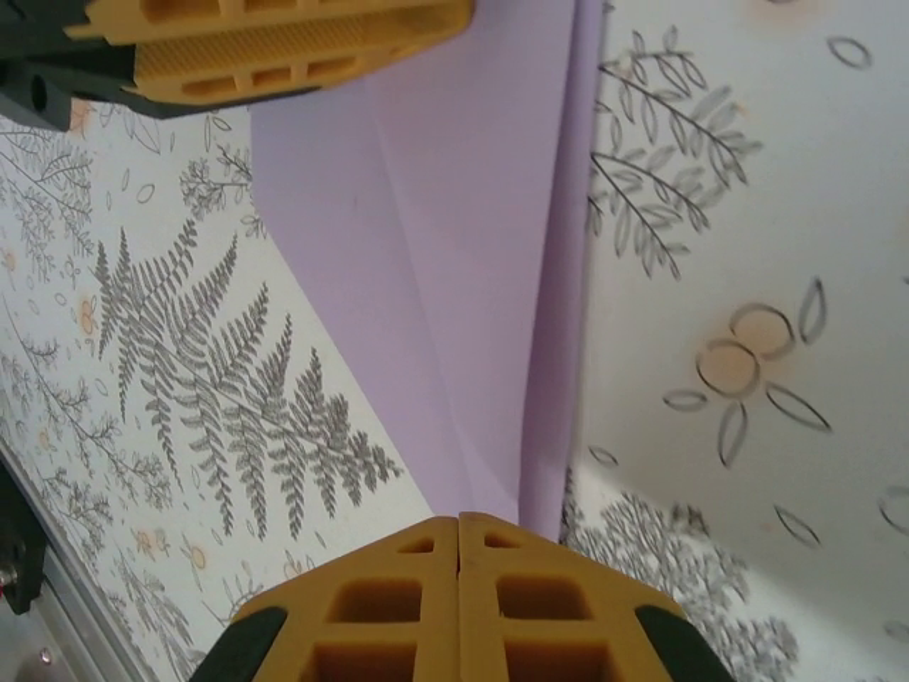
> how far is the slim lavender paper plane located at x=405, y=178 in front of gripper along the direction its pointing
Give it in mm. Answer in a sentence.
In the gripper's forward direction, the gap from the tips to the slim lavender paper plane located at x=405, y=178 measures 57 millimetres.
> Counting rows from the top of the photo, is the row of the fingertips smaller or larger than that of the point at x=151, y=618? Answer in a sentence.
The row number is smaller for the fingertips.
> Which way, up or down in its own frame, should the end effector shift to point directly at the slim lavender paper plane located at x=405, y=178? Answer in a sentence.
To aim directly at the slim lavender paper plane located at x=405, y=178, the end effector must shift, in its own frame, up.
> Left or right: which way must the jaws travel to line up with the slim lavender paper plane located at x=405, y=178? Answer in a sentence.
Relative to the gripper, the slim lavender paper plane located at x=405, y=178 is on the left.
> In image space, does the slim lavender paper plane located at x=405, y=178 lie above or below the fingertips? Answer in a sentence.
The slim lavender paper plane located at x=405, y=178 appears above the fingertips in the photo.
